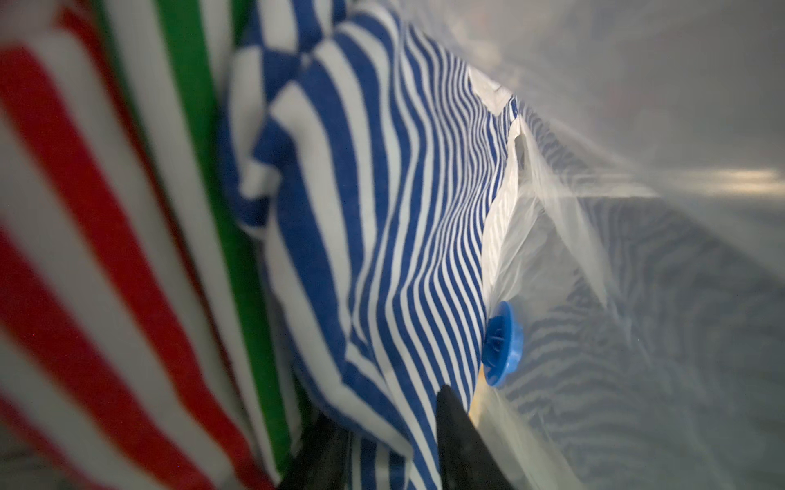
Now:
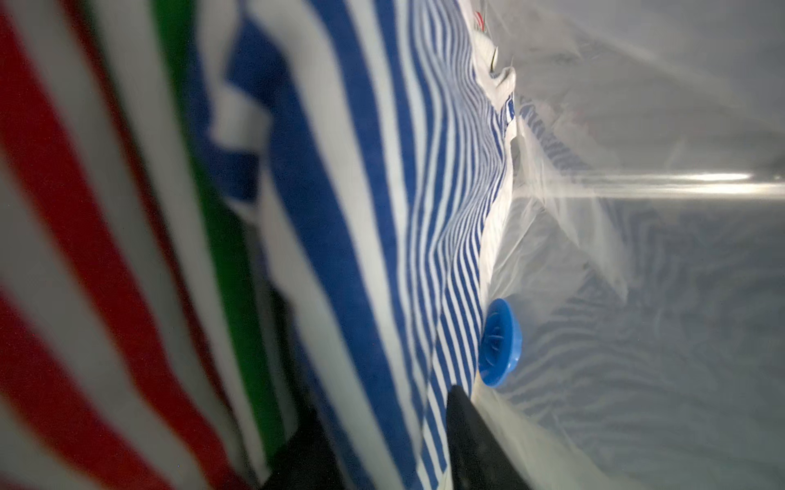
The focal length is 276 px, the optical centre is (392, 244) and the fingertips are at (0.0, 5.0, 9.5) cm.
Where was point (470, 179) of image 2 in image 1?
[452, 190]
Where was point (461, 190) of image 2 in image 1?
[443, 202]
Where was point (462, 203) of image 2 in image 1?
[446, 212]
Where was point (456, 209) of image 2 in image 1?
[438, 218]
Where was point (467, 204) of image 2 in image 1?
[453, 210]
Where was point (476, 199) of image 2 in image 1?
[464, 203]
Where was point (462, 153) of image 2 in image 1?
[442, 171]
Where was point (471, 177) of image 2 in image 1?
[453, 188]
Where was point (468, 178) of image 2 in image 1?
[450, 190]
